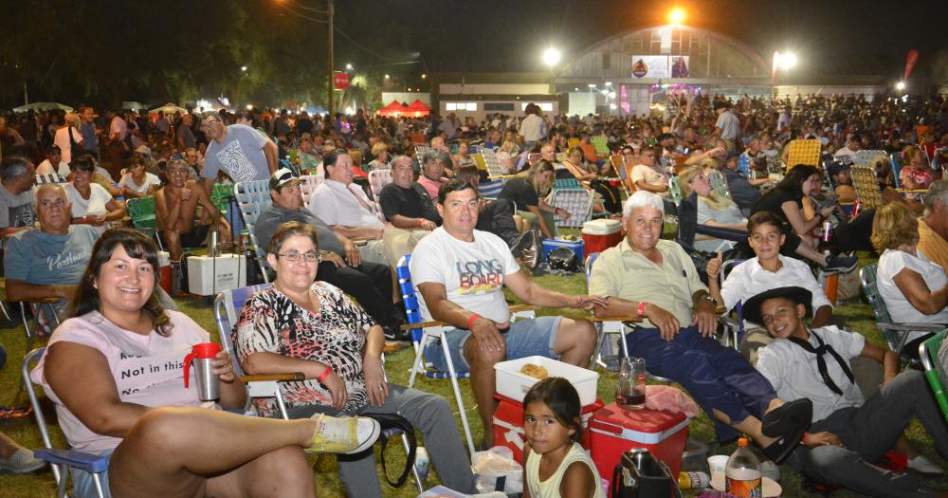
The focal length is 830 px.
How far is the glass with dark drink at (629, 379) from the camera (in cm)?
414.8
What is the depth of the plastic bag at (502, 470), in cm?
399.9
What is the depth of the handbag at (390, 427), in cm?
367.8
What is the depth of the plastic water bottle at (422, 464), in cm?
419.5
